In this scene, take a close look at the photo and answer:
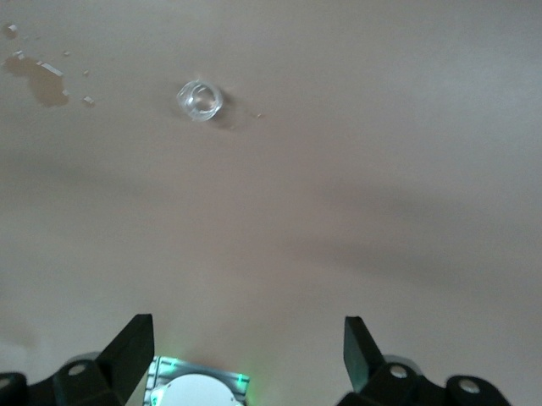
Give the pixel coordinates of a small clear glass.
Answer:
(201, 101)

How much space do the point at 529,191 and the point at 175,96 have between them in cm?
54.3

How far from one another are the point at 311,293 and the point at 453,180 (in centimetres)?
29.1

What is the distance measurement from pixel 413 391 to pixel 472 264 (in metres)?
0.527

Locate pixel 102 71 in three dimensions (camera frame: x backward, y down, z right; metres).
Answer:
(-0.453, -0.186, -0.238)

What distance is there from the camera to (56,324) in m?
0.610

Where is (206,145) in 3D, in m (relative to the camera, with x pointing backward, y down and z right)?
(-0.484, -0.087, -0.099)

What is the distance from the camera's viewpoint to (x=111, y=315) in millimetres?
598

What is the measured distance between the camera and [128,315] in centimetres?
59.8

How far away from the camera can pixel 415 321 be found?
22.84 inches

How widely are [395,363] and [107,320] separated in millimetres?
625

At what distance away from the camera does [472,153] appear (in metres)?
0.474

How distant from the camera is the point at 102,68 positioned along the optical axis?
1.483ft

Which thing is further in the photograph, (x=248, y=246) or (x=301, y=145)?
(x=248, y=246)

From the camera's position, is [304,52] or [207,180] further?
[207,180]

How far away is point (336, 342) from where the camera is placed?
60.2 cm

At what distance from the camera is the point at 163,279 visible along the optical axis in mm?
567

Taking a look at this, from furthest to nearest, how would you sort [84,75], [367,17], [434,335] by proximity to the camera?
[434,335] → [84,75] → [367,17]

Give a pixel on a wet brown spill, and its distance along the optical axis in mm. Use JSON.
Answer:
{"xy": [38, 76], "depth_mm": 459}
